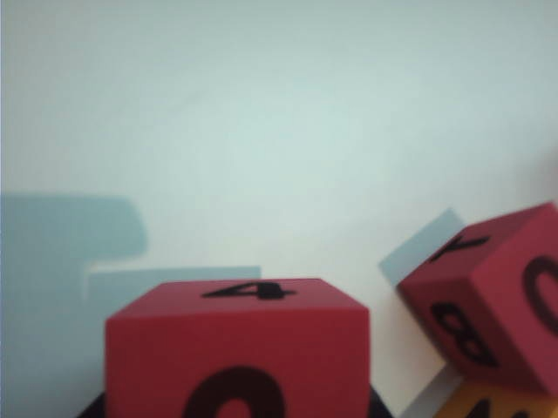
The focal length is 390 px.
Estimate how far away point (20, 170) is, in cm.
15.9
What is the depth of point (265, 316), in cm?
7.7
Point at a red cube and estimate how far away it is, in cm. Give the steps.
Position in the image: (272, 348)
Edges: (105, 348), (369, 348)
Span in the image = 369 − 105 = 264 px
True span ≈ 5.0 cm
Distance from the camera = focal length × true span / span in the image = 390 × 5.0 / 264 = 7.4 cm
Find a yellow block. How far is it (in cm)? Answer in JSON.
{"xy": [475, 400], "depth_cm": 16.7}
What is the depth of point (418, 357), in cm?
18.2
